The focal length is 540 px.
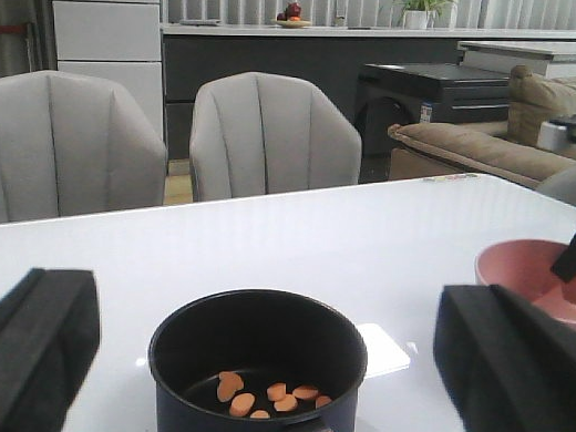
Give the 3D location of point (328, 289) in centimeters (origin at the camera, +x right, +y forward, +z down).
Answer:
(5.1, 69.2, 9.2)

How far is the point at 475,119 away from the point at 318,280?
163.4 cm

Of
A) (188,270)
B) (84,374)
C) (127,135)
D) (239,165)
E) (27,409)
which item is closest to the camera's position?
(27,409)

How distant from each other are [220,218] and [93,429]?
0.47m

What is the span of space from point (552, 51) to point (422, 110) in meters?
0.61

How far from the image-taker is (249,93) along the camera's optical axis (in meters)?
1.44

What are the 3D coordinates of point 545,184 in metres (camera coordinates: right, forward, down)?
(0.503, 1.088, -0.063)

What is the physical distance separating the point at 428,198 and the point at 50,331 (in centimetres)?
99.3

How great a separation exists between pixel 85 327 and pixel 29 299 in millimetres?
10

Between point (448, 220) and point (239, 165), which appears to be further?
point (239, 165)

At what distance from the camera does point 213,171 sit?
4.343 ft

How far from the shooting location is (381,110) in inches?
92.31

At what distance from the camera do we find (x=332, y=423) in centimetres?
37.5

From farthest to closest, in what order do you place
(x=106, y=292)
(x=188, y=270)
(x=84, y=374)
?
1. (x=188, y=270)
2. (x=106, y=292)
3. (x=84, y=374)

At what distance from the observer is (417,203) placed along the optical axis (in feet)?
3.30

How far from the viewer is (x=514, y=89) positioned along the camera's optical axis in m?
1.93

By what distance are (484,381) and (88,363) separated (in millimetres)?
65

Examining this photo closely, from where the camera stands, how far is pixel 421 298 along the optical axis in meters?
0.68

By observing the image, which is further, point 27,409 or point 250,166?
point 250,166

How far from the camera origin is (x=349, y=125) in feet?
4.73

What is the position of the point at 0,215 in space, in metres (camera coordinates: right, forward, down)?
(-0.642, 1.202, -0.001)

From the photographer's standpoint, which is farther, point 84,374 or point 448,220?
point 448,220

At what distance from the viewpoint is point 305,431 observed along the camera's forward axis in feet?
1.18
